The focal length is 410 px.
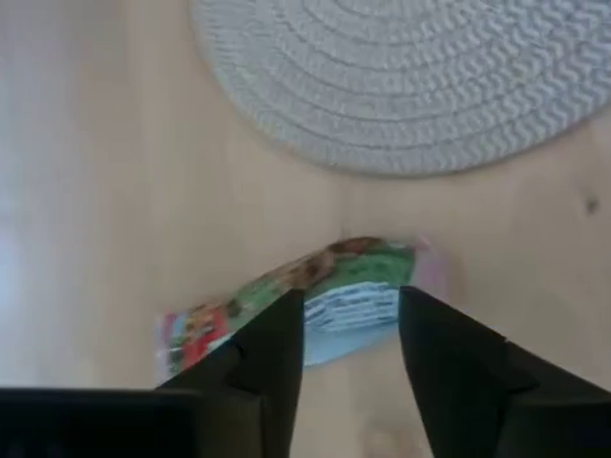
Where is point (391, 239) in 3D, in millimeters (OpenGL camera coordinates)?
(33, -4, -161)

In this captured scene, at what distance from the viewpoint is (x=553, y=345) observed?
0.142 meters

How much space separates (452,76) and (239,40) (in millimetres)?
91

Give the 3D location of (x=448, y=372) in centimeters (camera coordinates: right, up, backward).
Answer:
(2.6, -2.6, -7.5)

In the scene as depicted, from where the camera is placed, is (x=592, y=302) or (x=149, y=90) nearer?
(x=592, y=302)

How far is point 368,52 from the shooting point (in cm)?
15.8

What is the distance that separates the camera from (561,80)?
13.5cm

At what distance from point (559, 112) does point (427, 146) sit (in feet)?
0.140

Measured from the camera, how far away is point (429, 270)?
15.0 cm

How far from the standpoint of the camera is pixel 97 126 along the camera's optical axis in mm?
216

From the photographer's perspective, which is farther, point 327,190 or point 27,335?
point 27,335

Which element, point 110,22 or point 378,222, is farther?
point 110,22

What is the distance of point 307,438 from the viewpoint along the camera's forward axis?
0.174 meters

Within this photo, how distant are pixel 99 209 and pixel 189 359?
0.335 ft

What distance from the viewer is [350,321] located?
0.152 metres

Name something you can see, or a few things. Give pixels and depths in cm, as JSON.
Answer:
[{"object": "green-and-red granola bar", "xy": [322, 286], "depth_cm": 14.9}]

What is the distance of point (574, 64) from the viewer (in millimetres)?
134

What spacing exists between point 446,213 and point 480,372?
98 mm
